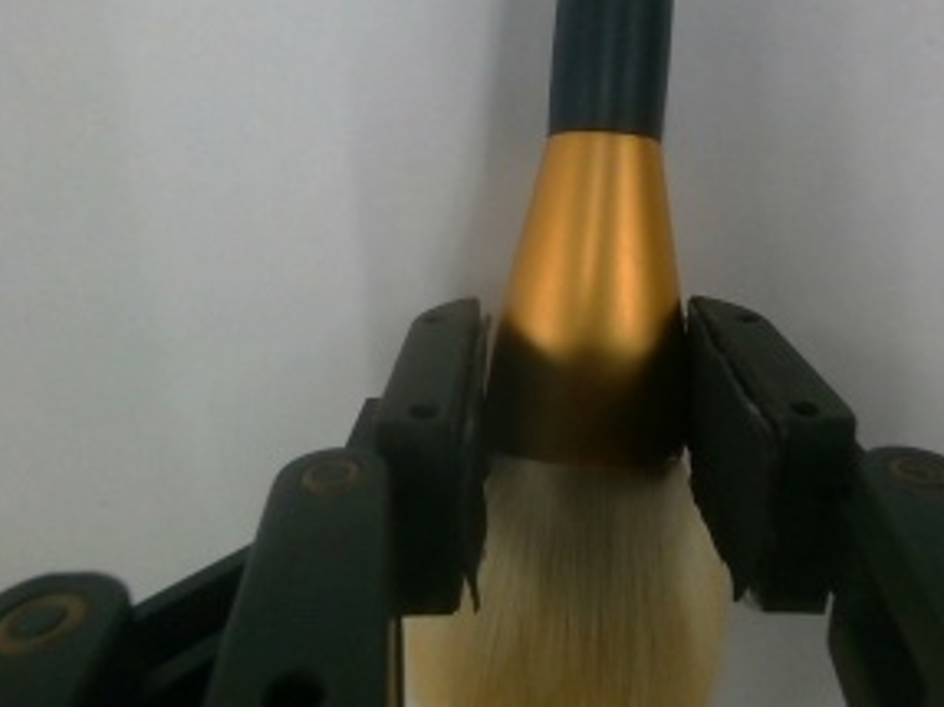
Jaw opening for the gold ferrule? 21 mm.
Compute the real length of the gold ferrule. 38 mm.
